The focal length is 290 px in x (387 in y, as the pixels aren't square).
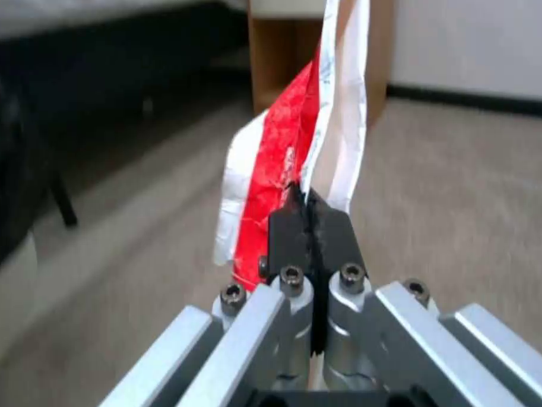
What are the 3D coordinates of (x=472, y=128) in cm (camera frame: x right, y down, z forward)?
(63.7, -17.8, 89.6)

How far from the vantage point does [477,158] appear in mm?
770

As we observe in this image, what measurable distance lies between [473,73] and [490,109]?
0.360 ft

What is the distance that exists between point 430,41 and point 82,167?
1.217 m

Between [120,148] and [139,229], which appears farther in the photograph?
[120,148]

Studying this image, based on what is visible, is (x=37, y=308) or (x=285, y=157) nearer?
(x=285, y=157)

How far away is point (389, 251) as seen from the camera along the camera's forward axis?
0.557m

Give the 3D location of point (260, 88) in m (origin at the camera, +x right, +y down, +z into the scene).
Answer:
(-0.038, -0.313, 1.048)

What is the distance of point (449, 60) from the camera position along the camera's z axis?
99.1 centimetres

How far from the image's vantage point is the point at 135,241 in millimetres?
642

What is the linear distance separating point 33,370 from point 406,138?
96.3cm

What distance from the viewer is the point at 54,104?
0.608 metres

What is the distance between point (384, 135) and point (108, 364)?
0.847 m

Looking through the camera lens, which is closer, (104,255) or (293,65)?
(104,255)

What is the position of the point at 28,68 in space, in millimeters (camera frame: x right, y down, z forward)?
(-465, -195, 562)

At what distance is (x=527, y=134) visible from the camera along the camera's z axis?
2.761 ft

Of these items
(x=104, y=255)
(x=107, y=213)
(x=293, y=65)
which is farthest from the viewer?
(x=293, y=65)

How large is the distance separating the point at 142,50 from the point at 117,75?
8.5cm

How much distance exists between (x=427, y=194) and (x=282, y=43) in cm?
70.6

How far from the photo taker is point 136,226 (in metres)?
0.680

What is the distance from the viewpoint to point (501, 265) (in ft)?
1.663

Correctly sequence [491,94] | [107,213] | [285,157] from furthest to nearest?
[491,94] → [107,213] → [285,157]

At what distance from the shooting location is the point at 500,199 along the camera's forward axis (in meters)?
0.640
